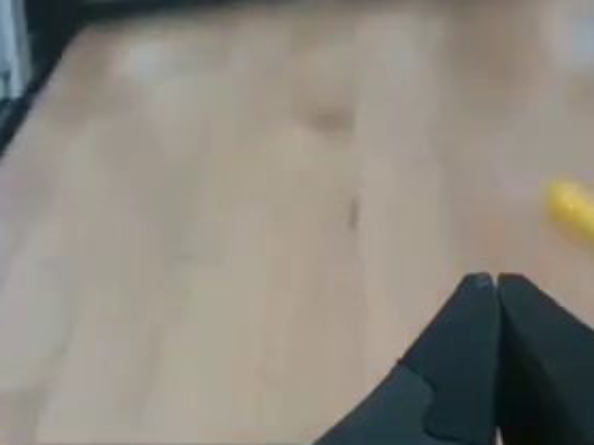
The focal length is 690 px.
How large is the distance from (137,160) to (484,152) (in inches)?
8.42

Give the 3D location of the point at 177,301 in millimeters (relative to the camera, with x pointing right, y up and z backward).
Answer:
(-55, -38, -353)

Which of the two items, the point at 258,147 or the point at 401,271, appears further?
the point at 258,147

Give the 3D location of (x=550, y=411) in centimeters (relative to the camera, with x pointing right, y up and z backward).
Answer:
(2.6, -2.0, -6.8)

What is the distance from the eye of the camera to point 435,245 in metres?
0.338

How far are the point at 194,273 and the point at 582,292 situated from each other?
0.190 meters

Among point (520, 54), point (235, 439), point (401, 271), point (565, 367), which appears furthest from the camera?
point (520, 54)

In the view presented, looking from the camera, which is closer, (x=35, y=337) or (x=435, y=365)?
(x=435, y=365)

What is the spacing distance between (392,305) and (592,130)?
165mm

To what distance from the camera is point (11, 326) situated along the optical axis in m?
0.368

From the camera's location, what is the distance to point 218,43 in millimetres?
545

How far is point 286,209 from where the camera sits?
0.385m

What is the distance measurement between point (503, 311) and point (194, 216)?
32.4 cm

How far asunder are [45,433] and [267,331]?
0.097 metres

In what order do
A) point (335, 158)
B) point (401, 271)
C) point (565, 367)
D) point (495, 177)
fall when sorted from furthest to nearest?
point (335, 158) → point (495, 177) → point (401, 271) → point (565, 367)

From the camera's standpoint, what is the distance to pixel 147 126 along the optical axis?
0.479 meters

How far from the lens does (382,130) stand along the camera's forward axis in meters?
0.419

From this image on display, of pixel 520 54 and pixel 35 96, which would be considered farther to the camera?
pixel 35 96

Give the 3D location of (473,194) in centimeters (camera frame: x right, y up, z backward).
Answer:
(9.4, 1.5, -35.9)

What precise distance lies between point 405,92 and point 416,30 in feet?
0.277

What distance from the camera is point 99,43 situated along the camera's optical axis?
58.7cm

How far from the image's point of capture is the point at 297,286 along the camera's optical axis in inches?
13.46

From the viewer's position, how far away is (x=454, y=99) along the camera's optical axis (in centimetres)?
42.7
